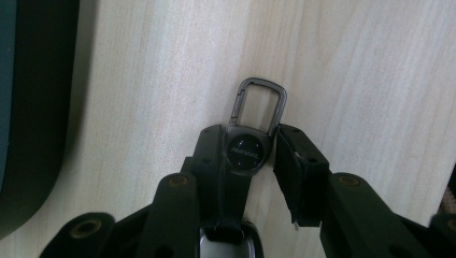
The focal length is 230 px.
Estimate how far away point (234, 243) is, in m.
0.093
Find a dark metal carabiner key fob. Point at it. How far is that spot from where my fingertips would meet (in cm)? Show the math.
Where the fingertips would meet: at (248, 144), depth: about 11.4 cm
Dark metal carabiner key fob: at (247, 151), depth: about 9.0 cm
Forward = object depth - fingertip depth = 9.0 - 11.4 = -2.4 cm
Right of the fingertips: about -0.2 cm
Down from the fingertips: about 0.1 cm
Distance = sqrt(forward^2 + right^2 + down^2) = sqrt((-2.4)^2 + (-0.2)^2 + 0.1^2) = 2.4 cm
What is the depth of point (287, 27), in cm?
10.2
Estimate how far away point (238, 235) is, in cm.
9.4
